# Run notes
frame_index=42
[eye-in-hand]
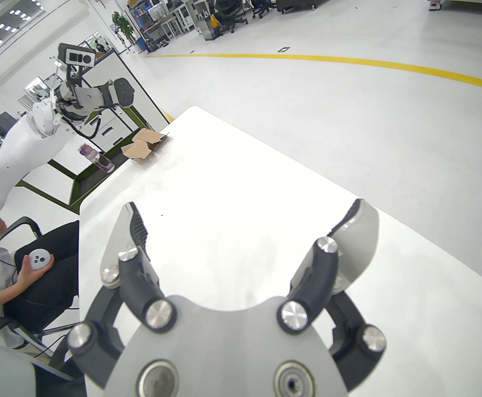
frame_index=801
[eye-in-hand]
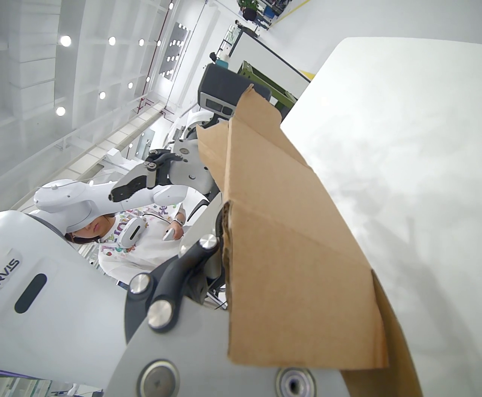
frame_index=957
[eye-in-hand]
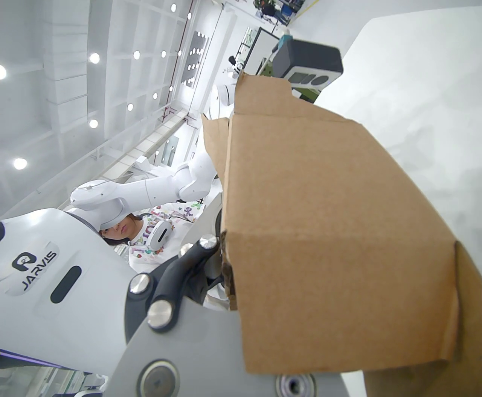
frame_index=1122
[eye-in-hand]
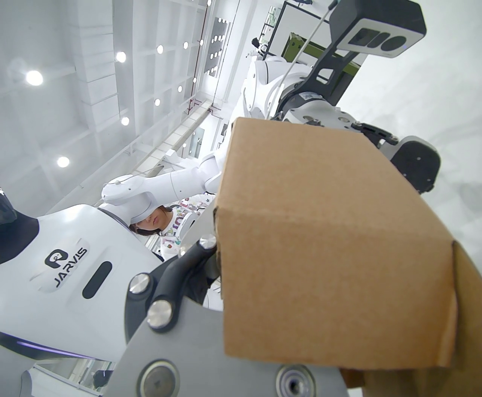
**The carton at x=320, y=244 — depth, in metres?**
0.05

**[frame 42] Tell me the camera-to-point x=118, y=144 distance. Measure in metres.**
1.09

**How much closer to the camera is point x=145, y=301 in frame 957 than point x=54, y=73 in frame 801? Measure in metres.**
3.42

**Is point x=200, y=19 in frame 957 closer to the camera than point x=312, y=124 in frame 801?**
no

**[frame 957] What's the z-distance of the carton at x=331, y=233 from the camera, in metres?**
0.05

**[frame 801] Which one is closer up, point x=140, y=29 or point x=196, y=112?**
point x=196, y=112

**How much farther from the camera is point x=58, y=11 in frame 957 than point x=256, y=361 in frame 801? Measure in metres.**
2.62

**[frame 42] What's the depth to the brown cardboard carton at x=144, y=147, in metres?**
0.62

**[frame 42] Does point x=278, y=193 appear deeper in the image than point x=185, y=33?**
no

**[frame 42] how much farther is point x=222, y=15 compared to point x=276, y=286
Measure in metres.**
2.80

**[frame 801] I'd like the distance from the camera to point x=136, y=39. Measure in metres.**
4.64

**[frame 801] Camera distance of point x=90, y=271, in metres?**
0.38

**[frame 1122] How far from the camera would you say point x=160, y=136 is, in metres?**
5.76

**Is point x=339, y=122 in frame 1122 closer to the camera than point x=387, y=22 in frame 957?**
yes

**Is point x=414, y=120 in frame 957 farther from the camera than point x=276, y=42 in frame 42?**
no

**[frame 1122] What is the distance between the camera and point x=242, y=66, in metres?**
5.36

